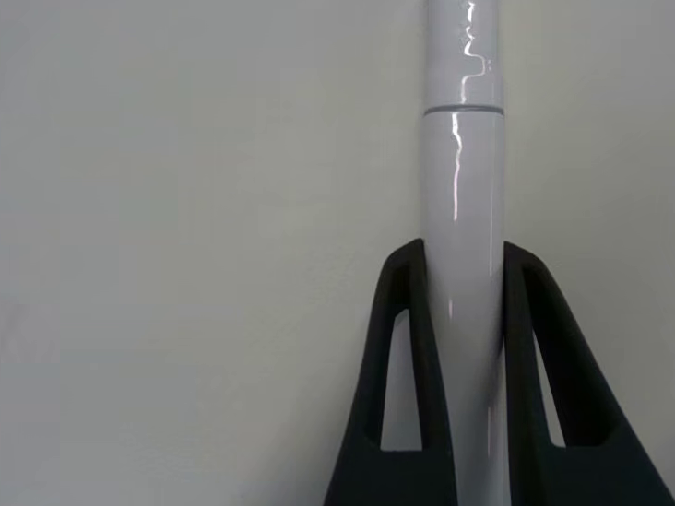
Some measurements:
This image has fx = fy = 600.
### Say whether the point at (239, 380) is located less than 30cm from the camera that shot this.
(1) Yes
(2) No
(1)

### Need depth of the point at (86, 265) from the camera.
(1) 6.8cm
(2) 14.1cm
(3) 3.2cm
(2)

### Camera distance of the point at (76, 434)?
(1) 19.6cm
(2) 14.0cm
(2)

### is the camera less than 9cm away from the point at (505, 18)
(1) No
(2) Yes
(1)

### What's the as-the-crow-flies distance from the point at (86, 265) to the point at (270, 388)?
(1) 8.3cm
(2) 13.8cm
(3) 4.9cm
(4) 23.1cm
(3)

